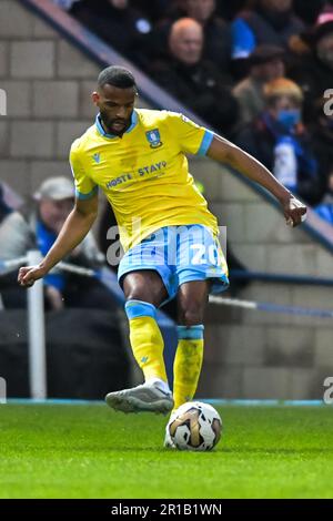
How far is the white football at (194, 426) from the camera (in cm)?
880.5
